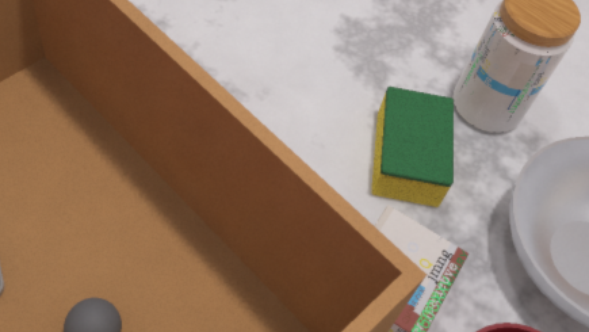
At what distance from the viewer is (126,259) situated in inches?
22.29

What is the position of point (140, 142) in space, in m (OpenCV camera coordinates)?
(-0.128, -0.019, 0.600)

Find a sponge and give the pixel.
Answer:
(413, 147)

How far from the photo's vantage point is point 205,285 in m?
0.564

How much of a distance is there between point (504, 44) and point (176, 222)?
303 mm

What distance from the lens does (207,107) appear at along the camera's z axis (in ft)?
1.535

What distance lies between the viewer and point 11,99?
2.065ft

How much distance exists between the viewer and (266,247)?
1.730 feet

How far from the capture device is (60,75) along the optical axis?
0.651 meters

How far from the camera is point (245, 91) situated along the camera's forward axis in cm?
67.3

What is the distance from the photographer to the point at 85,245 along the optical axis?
1.861 ft

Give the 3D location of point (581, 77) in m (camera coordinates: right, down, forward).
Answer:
(0.287, -0.089, 0.739)

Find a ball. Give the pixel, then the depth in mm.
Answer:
[92, 327], 496 mm
